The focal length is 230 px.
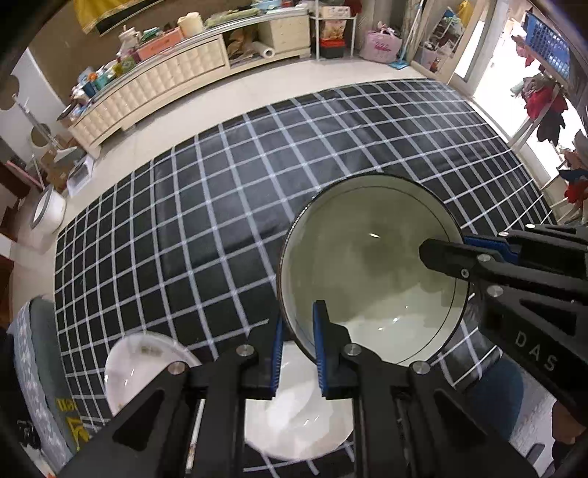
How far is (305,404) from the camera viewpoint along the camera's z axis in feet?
0.694

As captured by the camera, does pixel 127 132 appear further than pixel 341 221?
Yes

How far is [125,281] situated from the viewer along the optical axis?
0.277 meters

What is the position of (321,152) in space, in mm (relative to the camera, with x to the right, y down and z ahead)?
(38, -149, 332)

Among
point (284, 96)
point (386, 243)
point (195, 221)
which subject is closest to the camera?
point (386, 243)

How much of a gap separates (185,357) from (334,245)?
198 millimetres

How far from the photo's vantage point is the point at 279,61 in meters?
1.216

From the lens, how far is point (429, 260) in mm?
115

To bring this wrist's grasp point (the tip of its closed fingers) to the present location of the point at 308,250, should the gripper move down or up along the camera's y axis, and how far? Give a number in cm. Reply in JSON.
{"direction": "up", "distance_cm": 3.3}

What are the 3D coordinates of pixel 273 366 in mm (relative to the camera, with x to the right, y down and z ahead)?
(-9, 42, 71)

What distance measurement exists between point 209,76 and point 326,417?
167.4 cm

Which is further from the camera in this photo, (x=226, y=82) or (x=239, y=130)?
(x=226, y=82)

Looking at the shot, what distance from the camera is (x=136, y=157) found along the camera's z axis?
978 mm

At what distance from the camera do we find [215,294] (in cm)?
26.6

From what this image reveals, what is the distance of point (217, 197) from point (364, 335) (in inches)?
10.88

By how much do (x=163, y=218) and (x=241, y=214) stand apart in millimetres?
135

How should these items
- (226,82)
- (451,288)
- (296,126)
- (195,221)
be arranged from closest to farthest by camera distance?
(451,288)
(195,221)
(296,126)
(226,82)

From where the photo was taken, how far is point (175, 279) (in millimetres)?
274

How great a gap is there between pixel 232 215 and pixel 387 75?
5.210 ft

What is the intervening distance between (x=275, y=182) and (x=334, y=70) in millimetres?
1387

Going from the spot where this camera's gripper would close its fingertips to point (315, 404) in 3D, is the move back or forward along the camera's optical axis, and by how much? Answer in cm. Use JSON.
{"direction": "forward", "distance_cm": 8.0}

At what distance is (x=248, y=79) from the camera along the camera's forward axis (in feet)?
3.741

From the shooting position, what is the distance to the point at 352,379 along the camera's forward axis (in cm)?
6.5

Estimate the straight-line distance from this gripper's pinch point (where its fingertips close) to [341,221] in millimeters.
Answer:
57

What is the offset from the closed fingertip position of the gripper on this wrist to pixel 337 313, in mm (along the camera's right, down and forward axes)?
(26, 7, 7)

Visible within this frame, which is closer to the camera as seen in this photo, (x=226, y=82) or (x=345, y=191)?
(x=345, y=191)

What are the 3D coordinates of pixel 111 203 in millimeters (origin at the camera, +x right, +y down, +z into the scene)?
(-374, -89, 332)
